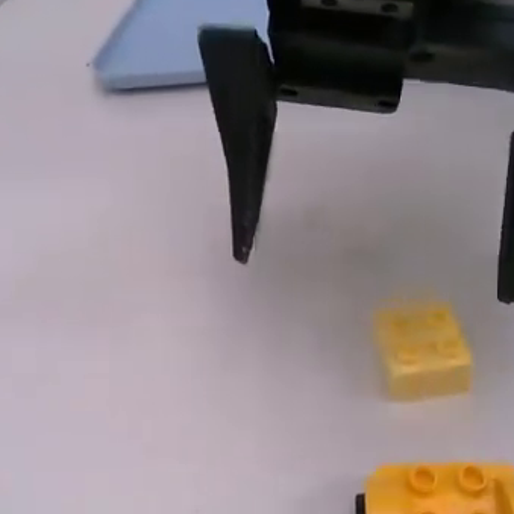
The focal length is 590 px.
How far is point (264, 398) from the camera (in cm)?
25.6
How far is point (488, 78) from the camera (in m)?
0.201
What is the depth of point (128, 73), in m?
0.457
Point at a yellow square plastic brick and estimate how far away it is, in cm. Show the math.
Location: (425, 357)
Endpoints: (416, 304), (431, 395)
Apparent size = sqrt((431 - 416)^2 + (395 - 304)^2) = 92 px
Physical size: about 3.9 cm
Distance = focal length * physical size / apparent size = 590 * 3.9 / 92 = 25.0 cm
